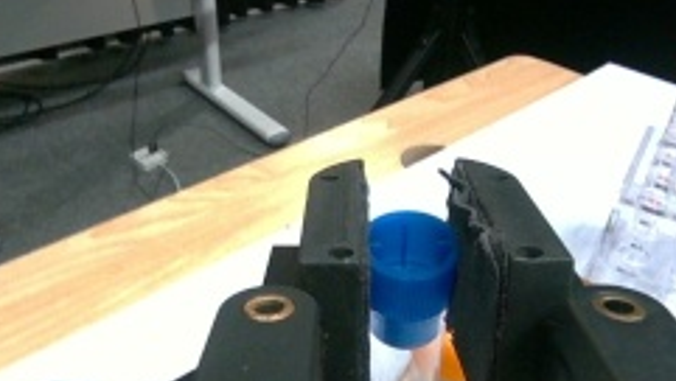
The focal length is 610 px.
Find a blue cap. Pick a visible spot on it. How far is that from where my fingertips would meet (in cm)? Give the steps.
Where the fingertips would meet: at (406, 229), depth ≈ 11.2 cm
Blue cap: at (410, 236), depth ≈ 9.1 cm
Ahead = object depth − fingertip depth = 9.1 − 11.2 = -2.1 cm
Right of the fingertips ≈ -0.1 cm
Down from the fingertips ≈ 0.0 cm
Straight-line distance = √(ahead² + right² + down²) = √((-2.1)² + (-0.1)² + 0.0²) = 2.1 cm
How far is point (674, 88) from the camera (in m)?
0.549
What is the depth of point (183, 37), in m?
2.208
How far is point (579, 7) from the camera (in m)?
1.216
